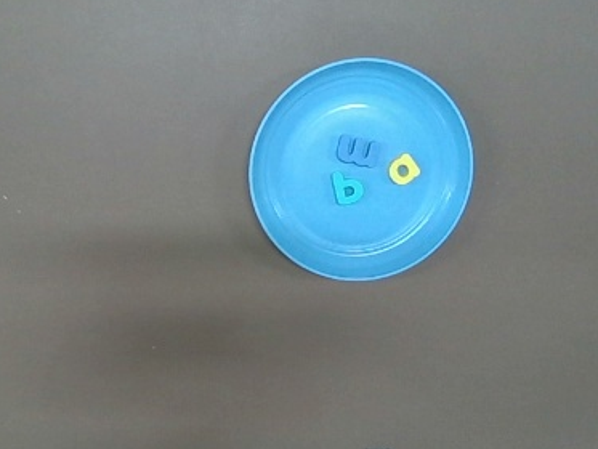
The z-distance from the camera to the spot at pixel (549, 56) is 0.580 m.
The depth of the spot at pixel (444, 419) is 0.643 m.
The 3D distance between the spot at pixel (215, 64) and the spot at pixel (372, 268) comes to 0.233 m.
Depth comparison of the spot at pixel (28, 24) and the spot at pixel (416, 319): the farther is the spot at pixel (416, 319).
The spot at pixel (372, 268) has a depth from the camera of 0.583 m.
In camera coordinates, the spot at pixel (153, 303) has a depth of 0.587 m.
